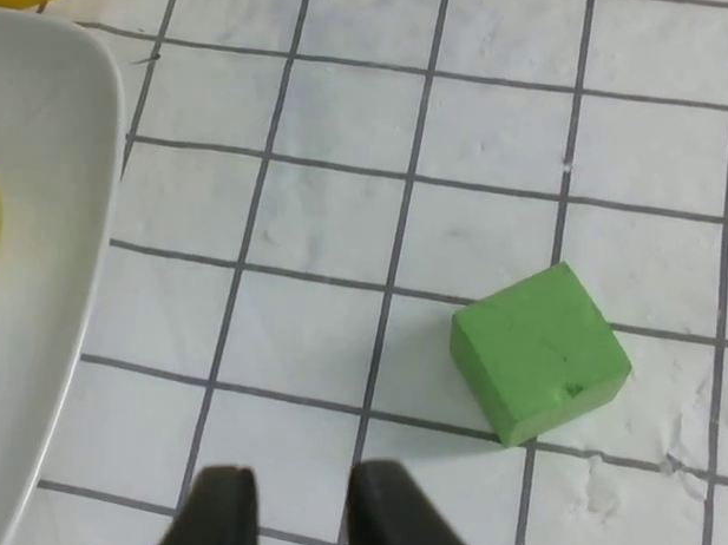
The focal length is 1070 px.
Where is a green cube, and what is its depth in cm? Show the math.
Position in the image: (537, 350)
Edge pixels: (471, 387), (604, 321)
Size in the image = sqrt((604 - 471)^2 + (387 - 321)^2) = 148 px
Actual size ≈ 4.0 cm
Distance = focal length * actual size / size in the image = 1070 * 4.0 / 148 = 28.9 cm
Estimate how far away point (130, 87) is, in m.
0.377
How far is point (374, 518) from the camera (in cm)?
9.9
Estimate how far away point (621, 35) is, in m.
0.359
